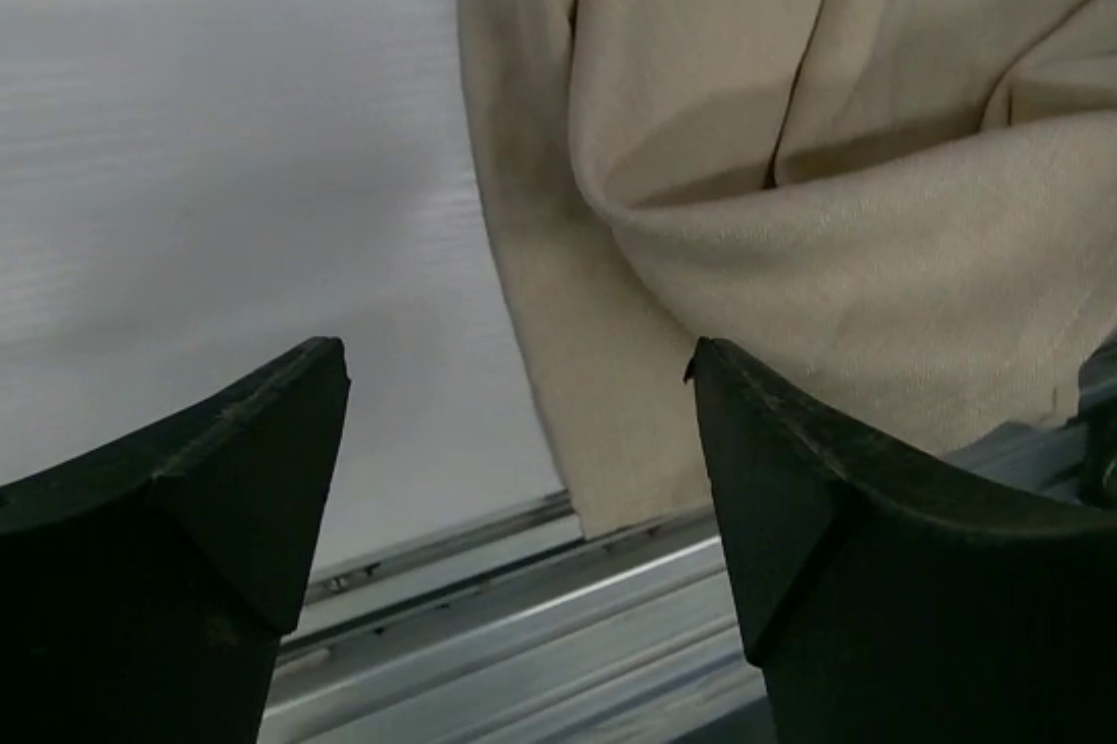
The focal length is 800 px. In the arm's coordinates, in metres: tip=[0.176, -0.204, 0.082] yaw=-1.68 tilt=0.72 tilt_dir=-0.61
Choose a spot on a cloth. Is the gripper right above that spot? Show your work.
Cloth: at (832, 39)
Spot straight below the gripper: (417, 254)
Error right in the image ~ 0.135 m
Error up in the image ~ 0.057 m
Image right, in the arm's axes = (cos(yaw), sin(yaw)) = (cos(-1.68), sin(-1.68)) = (-0.109, -0.994)
Image up, in the arm's axes = (-sin(yaw), cos(yaw)) = (0.994, -0.109)
Move = error right * image right + error up * image up = 0.135 * (-0.109, -0.994) + 0.057 * (0.994, -0.109) = (0.042, -0.140) m
Goal = tip + move = (0.176, -0.204) + (0.042, -0.140) = (0.218, -0.344) m
Distance to move = sqrt(0.042**2 + (-0.140)**2) = 0.146 m
Lined up (within 0.02 m)? 0.146 >= 0.02, so no
